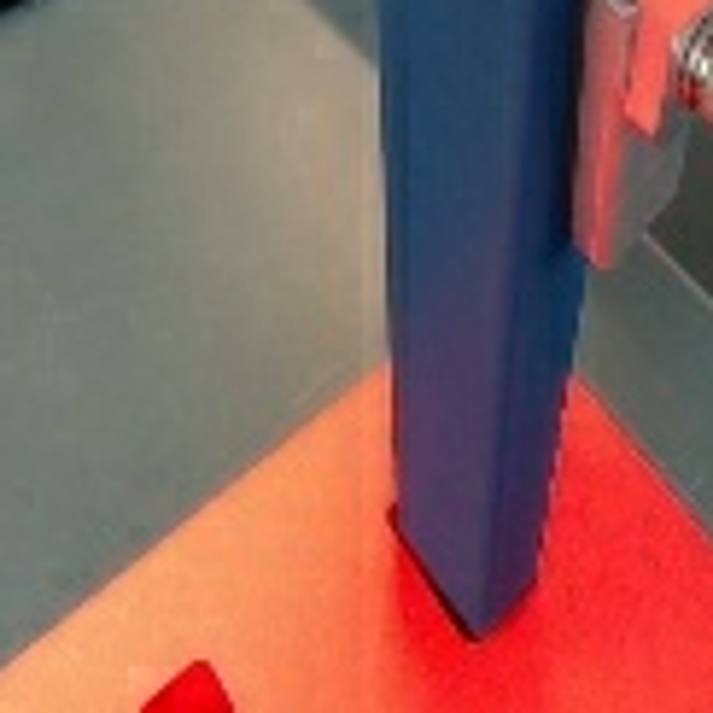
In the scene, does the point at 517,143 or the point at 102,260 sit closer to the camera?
the point at 517,143

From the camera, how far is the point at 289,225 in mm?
350

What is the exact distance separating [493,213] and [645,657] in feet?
0.365

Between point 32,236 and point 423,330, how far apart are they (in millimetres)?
228

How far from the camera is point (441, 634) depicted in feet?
0.715

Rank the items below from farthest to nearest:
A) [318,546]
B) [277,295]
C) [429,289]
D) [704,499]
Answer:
[277,295] → [704,499] → [318,546] → [429,289]

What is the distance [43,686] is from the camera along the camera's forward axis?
221 mm

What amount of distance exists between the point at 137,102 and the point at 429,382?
24.5 cm

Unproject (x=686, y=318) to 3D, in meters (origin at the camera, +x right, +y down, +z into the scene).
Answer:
(0.119, -0.010, 0.317)

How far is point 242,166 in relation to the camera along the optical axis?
0.366 m

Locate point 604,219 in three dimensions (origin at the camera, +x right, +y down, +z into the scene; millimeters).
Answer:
(37, -15, 131)

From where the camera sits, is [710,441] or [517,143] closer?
[517,143]

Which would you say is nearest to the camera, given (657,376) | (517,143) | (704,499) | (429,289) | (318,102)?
(517,143)

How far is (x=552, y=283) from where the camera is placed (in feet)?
0.489

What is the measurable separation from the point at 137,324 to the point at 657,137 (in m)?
0.246

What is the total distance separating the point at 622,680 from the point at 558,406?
63 millimetres

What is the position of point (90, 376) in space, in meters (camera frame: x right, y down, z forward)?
(-0.088, 0.005, 0.324)

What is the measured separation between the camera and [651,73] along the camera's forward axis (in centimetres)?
11.0

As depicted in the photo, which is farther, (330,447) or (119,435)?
(119,435)

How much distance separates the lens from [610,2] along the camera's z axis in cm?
10.9

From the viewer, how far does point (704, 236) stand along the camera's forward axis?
0.315m

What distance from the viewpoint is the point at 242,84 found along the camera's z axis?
0.388 m

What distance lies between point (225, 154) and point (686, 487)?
0.659 feet
